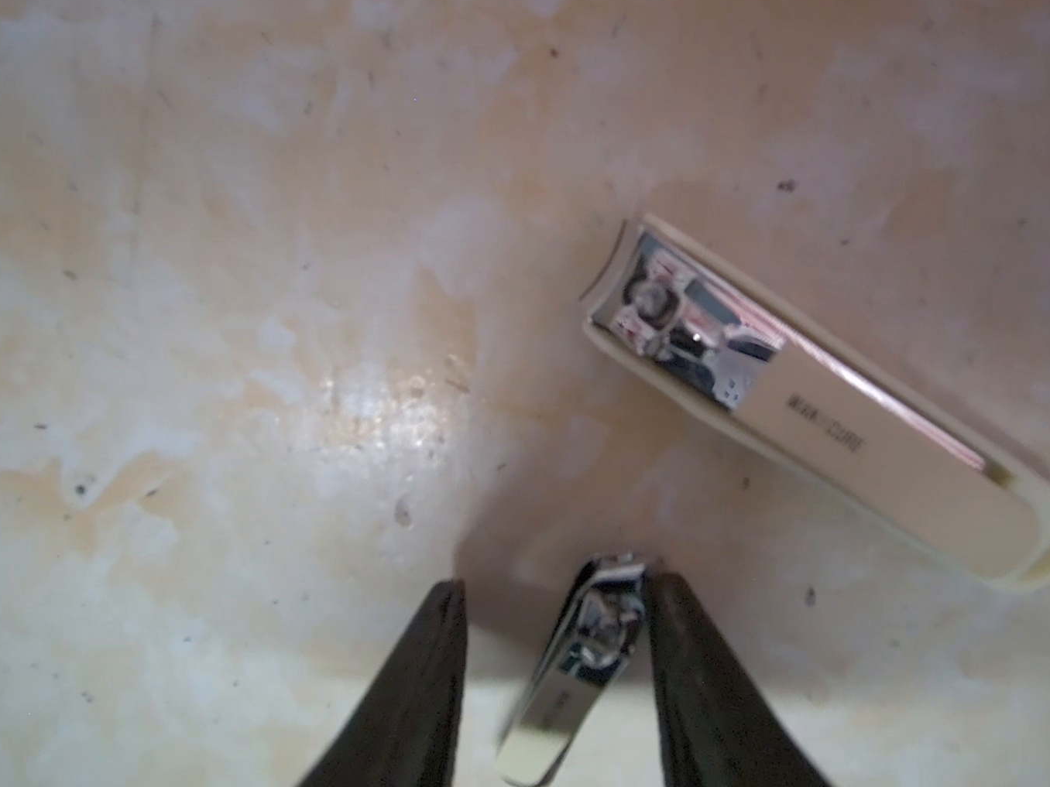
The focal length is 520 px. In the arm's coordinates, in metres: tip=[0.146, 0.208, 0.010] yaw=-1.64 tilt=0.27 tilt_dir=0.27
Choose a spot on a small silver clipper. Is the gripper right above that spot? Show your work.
Small silver clipper: at (588, 649)
Spot straight below the gripper: (548, 618)
Offset right in the image ≈ 0.008 m
Offset up in the image ≈ -0.002 m
Image right, in the arm's axes = (cos(yaw), sin(yaw)) = (cos(-1.64), sin(-1.64)) = (-0.069, -0.998)
Image up, in the arm's axes = (-sin(yaw), cos(yaw)) = (0.998, -0.069)
Move = offset right * image right + offset up * image up = 0.008 * (-0.069, -0.998) + (-0.002) * (0.998, -0.069) = (-0.003, -0.008) m
Goal = tip + move = (0.146, 0.208) + (-0.003, -0.008) = (0.143, 0.200) m
Length of the move = sqrt((-0.003)^2 + (-0.008)^2) = 0.009 m
Lined up (within 0.02 m)? 0.009 < 0.02, so yes
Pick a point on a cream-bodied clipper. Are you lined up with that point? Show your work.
Cream-bodied clipper: at (840, 402)
Spot straight below the gripper: (548, 618)
Offset right in the image ≈ 0.042 m
Offset up in the image ≈ 0.045 m
Image right, in the arm's axes = (cos(yaw), sin(yaw)) = (cos(-1.64), sin(-1.64)) = (-0.069, -0.998)
Image up, in the arm's axes = (-sin(yaw), cos(yaw)) = (0.998, -0.069)
Move = offset right * image right + offset up * image up = 0.042 * (-0.069, -0.998) + 0.045 * (0.998, -0.069) = (0.042, -0.045) m
Goal = tip + move = (0.146, 0.208) + (0.042, -0.045) = (0.188, 0.163) m
Length of the move = sqrt(0.042^2 + (-0.045)^2) = 0.062 m
Lined up (within 0.02 m)? 0.062 >= 0.02, so no
